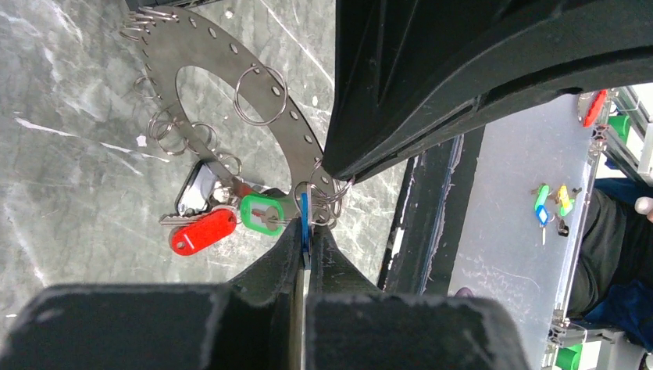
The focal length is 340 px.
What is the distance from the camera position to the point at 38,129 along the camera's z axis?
192 mm

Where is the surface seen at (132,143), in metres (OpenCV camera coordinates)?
(-0.128, -0.027, 0.220)

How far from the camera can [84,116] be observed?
204 millimetres

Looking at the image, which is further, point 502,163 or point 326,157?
point 502,163

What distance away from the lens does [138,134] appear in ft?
0.727

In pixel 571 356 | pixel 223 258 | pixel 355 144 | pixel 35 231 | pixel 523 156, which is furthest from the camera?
pixel 571 356

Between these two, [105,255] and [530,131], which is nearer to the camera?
[105,255]

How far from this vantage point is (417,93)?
8.9 cm

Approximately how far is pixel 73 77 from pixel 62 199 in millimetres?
73

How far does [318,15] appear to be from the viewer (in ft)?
0.950

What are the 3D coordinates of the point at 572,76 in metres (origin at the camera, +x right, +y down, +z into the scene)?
(0.056, -0.025, 0.076)

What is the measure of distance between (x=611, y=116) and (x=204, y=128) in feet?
2.870

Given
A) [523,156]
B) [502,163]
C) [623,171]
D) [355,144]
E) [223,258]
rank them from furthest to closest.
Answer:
[623,171], [523,156], [502,163], [223,258], [355,144]

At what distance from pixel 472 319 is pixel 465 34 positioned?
0.228 ft

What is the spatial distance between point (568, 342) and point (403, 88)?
0.813 meters

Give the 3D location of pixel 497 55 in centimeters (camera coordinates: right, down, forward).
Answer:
(3.5, -2.6, 6.9)

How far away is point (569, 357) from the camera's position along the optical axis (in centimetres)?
71.3

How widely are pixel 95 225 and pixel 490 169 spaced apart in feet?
1.491

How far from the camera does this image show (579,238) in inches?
28.14

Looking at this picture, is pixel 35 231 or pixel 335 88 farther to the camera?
pixel 35 231

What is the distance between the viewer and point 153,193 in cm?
23.1

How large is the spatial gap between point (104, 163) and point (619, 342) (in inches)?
43.61

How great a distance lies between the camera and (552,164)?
585 mm
